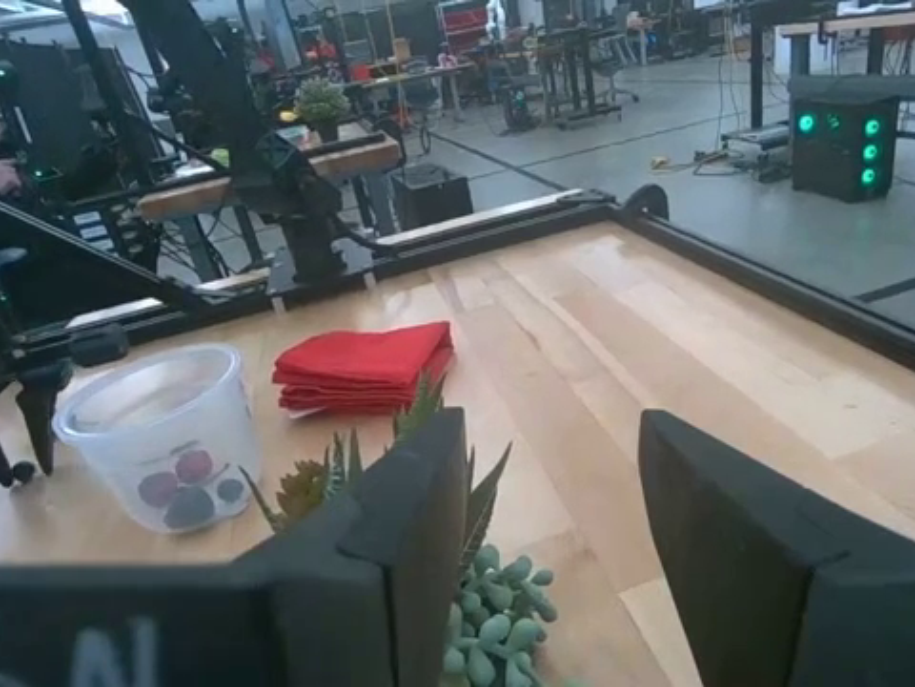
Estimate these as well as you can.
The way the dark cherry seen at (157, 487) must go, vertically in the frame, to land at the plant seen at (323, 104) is up.
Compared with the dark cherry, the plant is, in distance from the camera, farther.
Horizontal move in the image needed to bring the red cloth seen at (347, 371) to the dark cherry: left.
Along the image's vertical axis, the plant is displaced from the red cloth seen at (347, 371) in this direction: up.
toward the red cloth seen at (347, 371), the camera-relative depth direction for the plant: closer
